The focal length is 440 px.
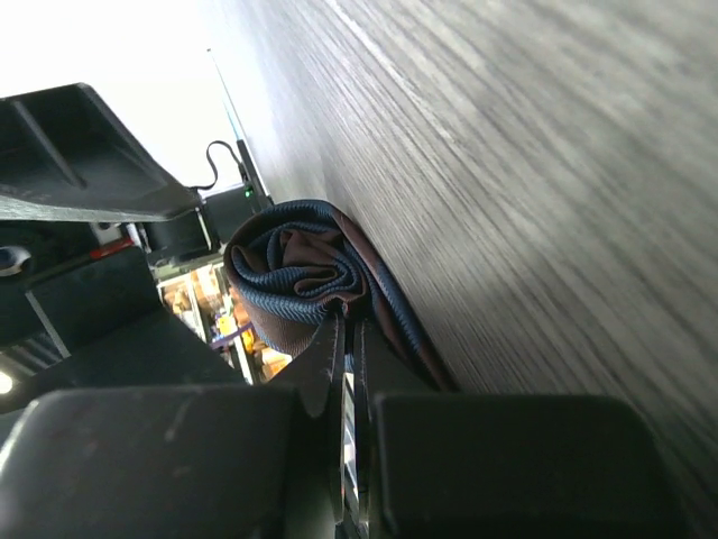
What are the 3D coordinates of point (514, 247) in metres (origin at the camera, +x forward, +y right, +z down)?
(0.062, 0.022, -0.003)

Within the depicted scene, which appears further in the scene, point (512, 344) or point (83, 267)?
point (83, 267)

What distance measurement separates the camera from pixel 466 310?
3.33 inches

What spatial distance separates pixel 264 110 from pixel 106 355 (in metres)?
0.164

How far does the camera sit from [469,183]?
0.068 metres

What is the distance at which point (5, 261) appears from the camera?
18.1 cm

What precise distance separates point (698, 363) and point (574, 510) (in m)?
0.021

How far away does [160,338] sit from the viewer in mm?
212

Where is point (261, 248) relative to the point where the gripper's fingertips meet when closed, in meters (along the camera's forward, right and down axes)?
(0.009, -0.033, -0.025)

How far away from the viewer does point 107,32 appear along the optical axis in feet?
2.127

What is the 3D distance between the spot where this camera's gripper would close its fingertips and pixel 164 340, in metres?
0.111

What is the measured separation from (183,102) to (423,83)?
78.1 cm

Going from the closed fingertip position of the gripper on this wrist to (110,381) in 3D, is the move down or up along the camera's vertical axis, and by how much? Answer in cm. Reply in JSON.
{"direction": "down", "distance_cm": 3.0}

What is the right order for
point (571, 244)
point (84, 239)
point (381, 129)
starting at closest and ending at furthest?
point (571, 244)
point (381, 129)
point (84, 239)

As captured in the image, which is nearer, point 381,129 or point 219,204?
point 381,129

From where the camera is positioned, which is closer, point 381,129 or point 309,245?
point 381,129

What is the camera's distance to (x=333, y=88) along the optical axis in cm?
11.7

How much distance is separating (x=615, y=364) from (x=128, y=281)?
0.216 metres

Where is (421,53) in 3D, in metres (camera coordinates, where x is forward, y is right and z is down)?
(0.069, 0.010, -0.034)

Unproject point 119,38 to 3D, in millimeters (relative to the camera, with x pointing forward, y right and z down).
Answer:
(657, -365, -348)

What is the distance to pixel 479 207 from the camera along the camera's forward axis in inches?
2.66

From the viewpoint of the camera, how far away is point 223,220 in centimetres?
52.0

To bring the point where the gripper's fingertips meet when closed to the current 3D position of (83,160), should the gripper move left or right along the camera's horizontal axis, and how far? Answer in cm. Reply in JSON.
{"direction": "left", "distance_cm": 9.1}

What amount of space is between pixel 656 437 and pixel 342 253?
120mm

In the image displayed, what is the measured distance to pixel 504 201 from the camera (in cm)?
6.1

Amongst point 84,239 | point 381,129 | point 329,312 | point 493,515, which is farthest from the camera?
point 84,239

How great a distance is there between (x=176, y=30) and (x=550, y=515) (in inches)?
31.20
